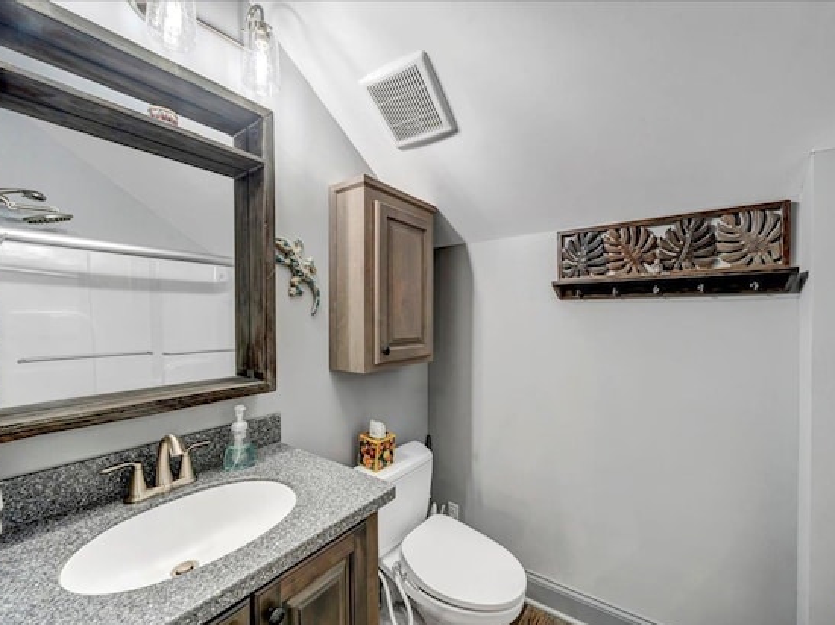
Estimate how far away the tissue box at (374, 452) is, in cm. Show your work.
Edges: (368, 433), (368, 469)
Physical span ≈ 15.2 cm
Span in pixels = 469 − 433 = 36 px
Focal length ≈ 370 px
Depth = focal length × physical span / span in pixels = 370 × 15.2 / 36 = 156.2 cm
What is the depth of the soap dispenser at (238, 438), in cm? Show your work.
Edges: (239, 404), (239, 469)
Physical span ≈ 19.5 cm
Span in pixels = 469 − 404 = 65 px
Depth = focal length × physical span / span in pixels = 370 × 19.5 / 65 = 111.0 cm
